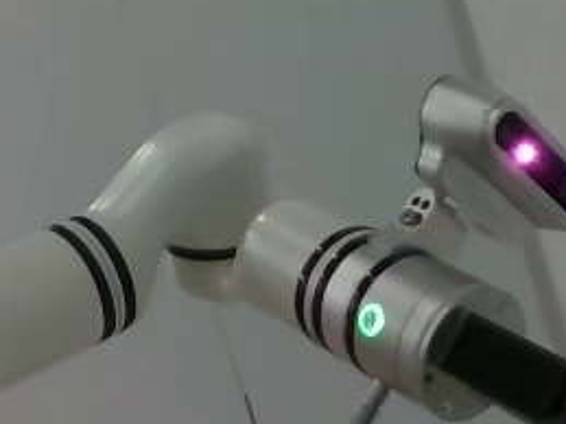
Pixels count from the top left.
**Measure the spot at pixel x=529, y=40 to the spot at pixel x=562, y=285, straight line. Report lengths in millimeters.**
It comes to 312 millimeters.

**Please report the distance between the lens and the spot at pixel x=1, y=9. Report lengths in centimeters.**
162.6 centimeters.

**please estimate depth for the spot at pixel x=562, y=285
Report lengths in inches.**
Estimated at 61.6 inches.

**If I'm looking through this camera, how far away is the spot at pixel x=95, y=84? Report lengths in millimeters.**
1622 millimeters.

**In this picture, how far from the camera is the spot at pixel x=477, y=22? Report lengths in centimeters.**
158.9 centimeters or so.

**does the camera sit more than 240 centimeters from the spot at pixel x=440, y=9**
no

